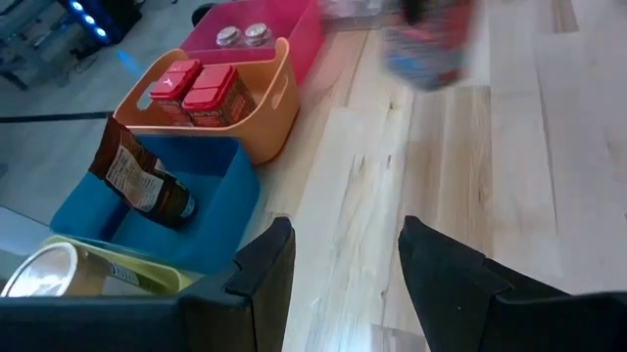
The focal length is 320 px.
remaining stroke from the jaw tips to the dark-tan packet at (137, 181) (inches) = 7.3
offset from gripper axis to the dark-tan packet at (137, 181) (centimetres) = left by 18.2 and down by 5.0
